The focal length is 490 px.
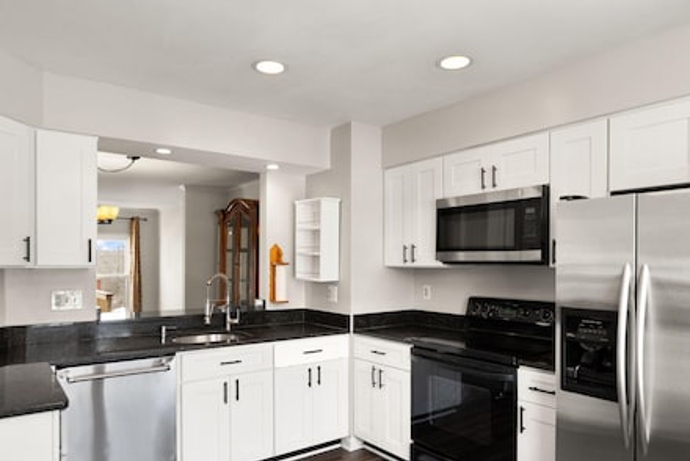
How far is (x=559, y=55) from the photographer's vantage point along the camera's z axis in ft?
8.57

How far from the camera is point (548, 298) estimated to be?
3.02m

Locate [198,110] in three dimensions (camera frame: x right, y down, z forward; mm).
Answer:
(-978, -793, 3397)

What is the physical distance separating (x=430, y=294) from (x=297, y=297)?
112 centimetres

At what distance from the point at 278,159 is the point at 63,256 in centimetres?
162

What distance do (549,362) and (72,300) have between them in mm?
2750

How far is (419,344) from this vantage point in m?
3.07

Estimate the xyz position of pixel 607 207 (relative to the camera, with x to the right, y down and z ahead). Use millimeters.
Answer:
(1075, -89, 2020)

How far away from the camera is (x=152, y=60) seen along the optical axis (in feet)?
8.90

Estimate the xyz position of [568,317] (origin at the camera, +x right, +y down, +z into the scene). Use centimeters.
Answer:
(98, 38, 213)

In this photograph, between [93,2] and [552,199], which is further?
[552,199]

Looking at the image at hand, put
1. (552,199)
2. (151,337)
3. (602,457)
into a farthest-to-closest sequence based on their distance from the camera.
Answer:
(151,337)
(552,199)
(602,457)

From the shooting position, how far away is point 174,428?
281 centimetres

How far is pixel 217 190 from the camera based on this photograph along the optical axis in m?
6.54

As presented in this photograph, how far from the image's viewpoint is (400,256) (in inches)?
146

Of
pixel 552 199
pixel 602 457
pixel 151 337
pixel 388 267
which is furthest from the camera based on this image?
pixel 388 267

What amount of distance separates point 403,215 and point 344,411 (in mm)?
1523

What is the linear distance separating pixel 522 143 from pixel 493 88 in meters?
0.41

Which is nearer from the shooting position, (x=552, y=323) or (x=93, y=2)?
(x=93, y=2)

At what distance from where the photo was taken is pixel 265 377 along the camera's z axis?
3.21 metres

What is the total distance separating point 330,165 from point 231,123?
33.5 inches

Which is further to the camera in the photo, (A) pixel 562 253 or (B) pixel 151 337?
(B) pixel 151 337

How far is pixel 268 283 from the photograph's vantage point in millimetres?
4088
